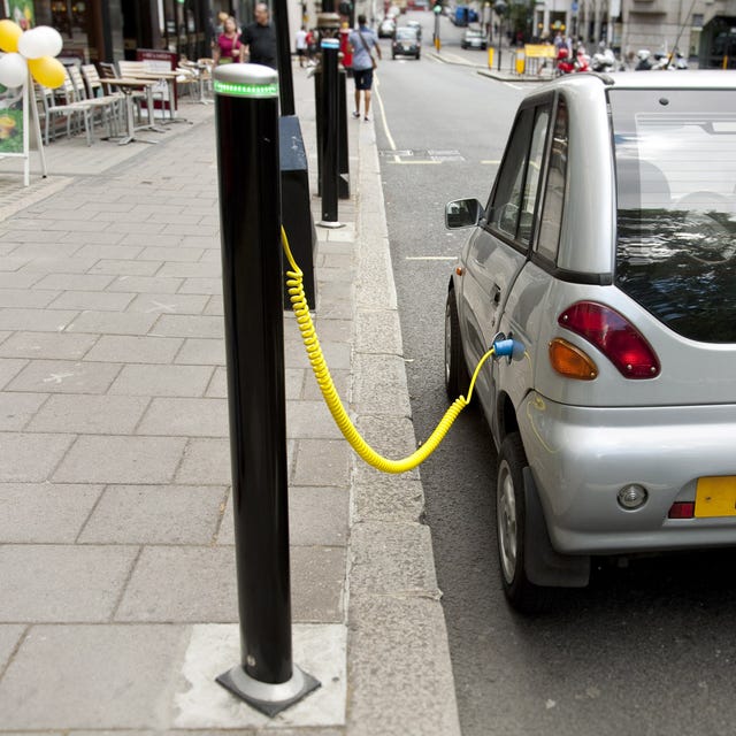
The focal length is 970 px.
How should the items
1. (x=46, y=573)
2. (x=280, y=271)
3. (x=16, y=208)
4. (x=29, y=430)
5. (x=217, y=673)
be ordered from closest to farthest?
(x=280, y=271) < (x=217, y=673) < (x=46, y=573) < (x=29, y=430) < (x=16, y=208)

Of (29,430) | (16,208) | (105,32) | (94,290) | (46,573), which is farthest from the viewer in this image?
(105,32)

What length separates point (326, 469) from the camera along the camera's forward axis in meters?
4.13

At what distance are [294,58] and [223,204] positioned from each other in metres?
55.5

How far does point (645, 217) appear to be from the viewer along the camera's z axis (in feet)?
9.52

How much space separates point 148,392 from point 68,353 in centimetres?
82

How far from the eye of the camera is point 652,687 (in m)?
2.84

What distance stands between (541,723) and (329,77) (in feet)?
24.0

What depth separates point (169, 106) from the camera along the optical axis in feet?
58.4

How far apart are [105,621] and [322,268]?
5.05 metres

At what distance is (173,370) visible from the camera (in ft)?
17.4

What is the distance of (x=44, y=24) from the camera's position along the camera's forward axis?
16297 millimetres

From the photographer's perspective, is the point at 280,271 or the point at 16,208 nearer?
the point at 280,271

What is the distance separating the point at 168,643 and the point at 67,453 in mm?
1584

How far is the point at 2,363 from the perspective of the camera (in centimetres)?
532

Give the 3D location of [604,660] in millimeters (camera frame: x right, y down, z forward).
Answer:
(727, 900, 2971)

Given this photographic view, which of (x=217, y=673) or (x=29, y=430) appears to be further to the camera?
(x=29, y=430)

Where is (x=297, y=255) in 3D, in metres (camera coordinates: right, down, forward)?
(-0.48, -0.76, 6.55)

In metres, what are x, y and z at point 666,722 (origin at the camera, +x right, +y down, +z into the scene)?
(0.83, 0.99, 2.70)

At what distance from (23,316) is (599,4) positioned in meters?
66.3

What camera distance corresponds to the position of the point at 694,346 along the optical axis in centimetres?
274

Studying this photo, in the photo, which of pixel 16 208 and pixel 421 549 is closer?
pixel 421 549

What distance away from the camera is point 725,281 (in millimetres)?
2836
